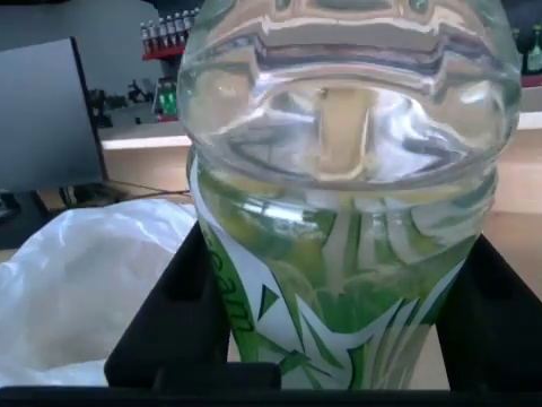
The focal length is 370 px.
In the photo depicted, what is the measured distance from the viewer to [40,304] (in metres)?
0.445

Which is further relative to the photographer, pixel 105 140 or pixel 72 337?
pixel 105 140

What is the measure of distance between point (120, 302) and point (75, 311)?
5.4cm

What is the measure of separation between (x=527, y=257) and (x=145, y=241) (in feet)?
1.643

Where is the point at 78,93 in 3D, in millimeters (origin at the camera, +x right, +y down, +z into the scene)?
(-393, -226, 781)

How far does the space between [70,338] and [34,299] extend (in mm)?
66

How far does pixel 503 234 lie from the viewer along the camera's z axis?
1.612ft

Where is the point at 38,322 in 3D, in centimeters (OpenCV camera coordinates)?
(-26.7, 13.8, 44.4)

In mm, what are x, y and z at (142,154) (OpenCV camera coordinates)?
(-321, -124, 952)

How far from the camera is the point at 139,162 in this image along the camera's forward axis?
969 mm

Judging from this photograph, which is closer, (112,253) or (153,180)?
(112,253)

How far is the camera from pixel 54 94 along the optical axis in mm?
805

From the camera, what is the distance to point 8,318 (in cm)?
41.8

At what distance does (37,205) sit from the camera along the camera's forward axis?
3.085 feet

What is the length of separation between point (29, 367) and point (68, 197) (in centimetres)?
69.6

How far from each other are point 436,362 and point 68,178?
2.701ft

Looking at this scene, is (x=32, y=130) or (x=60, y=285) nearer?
(x=60, y=285)

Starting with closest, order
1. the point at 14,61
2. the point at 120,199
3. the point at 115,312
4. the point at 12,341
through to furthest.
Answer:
the point at 12,341
the point at 115,312
the point at 14,61
the point at 120,199

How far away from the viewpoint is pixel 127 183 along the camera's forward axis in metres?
1.014

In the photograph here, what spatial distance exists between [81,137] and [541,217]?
0.861 meters

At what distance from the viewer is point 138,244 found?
1.683ft

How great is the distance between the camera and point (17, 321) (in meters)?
0.426

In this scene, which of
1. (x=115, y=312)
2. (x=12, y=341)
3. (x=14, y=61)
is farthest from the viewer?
(x=14, y=61)
